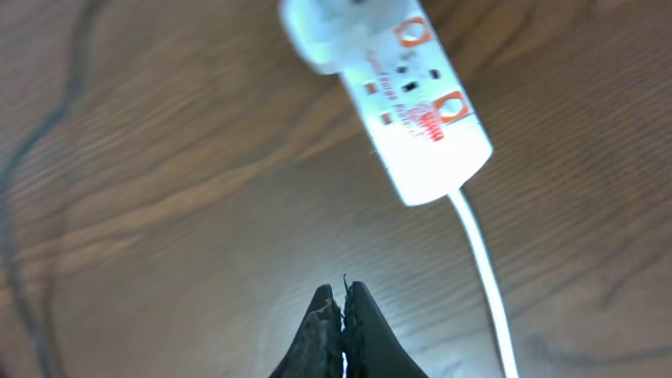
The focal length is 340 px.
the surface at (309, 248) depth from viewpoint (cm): 26
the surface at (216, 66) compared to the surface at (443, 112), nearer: surface at (443, 112)
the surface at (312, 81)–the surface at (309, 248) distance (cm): 12
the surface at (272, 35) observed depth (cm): 25
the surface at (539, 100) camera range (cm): 23
